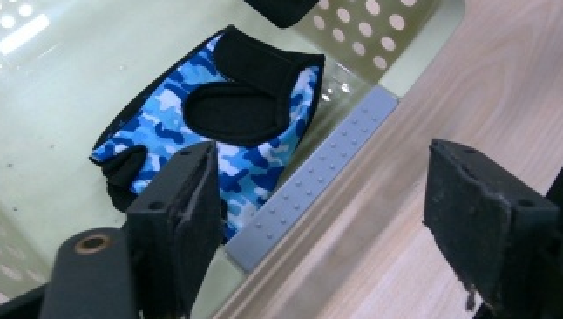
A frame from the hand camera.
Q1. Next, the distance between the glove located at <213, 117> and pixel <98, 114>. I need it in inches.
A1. 2.9 inches.

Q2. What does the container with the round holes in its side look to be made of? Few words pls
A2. Pale green plastic

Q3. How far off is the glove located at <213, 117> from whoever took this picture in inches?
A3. 7.7 inches.

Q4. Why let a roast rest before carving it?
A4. Resting helps the meat hold on to its juices when you cut it.

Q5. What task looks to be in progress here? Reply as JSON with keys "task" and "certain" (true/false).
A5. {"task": "picking up or placing a glove in a basket", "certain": false}

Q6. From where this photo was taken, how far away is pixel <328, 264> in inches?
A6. 7.4 inches.

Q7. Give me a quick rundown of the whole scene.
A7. Two dark gripper fingers are open over the edge of a pale green basket on a light wood-grain surface. In the basket there's a blue camo and black glove, next to a flat grey-blue strip with rows of small bumps. Part of a black object also shows at the top edge.

